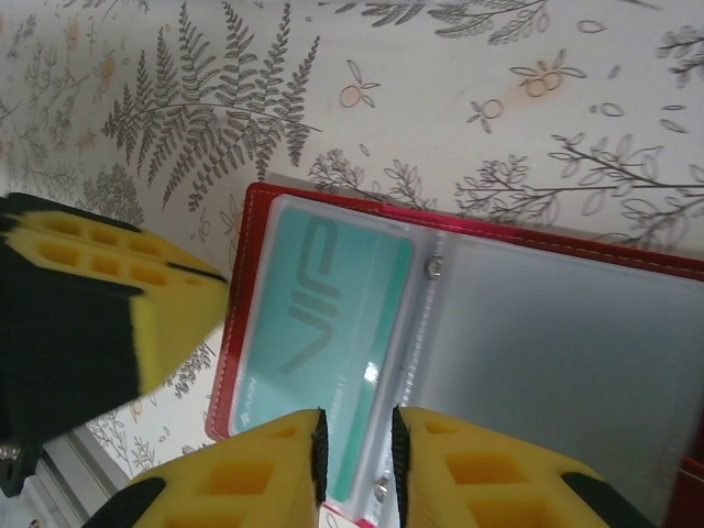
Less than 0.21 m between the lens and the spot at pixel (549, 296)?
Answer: yes
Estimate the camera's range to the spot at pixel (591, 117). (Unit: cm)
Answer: about 11.0 cm
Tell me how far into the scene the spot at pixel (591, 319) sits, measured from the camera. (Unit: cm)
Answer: about 9.8 cm
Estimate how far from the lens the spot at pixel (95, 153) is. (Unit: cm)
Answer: about 25.1 cm
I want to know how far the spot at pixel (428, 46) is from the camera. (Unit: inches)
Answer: about 5.4 in
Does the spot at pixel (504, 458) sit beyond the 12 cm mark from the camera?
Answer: no
